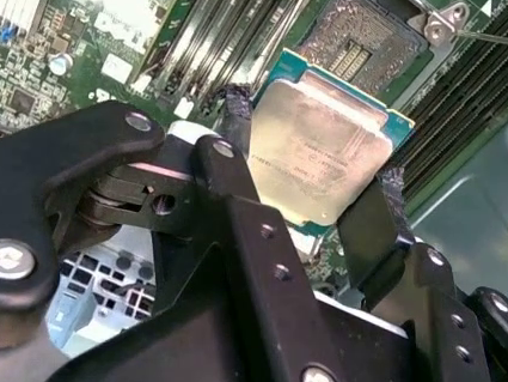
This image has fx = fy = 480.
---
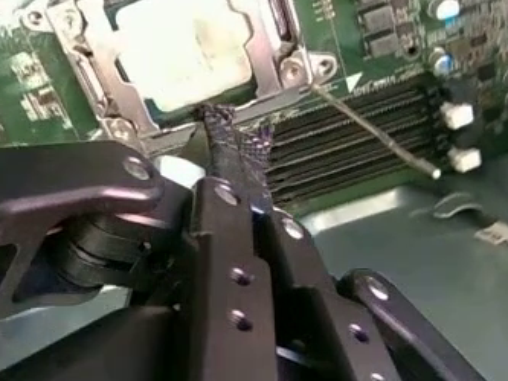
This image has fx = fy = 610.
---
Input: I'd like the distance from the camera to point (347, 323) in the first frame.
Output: Measured from the camera, point (347, 323) in the first frame is 8.6 cm away.
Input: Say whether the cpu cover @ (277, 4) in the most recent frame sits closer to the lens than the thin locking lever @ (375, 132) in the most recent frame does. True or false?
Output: True.
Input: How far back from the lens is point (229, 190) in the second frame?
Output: Relative to the camera, point (229, 190) in the second frame sits at a depth of 12.3 cm.
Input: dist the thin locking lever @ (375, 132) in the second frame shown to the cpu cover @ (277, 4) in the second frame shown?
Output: The vector from the thin locking lever @ (375, 132) in the second frame shown to the cpu cover @ (277, 4) in the second frame shown has a length of 6.7 cm.
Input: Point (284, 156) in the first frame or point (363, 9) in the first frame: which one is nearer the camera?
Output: In the depth comparison of point (284, 156) in the first frame and point (363, 9) in the first frame, the closer one is point (284, 156) in the first frame.
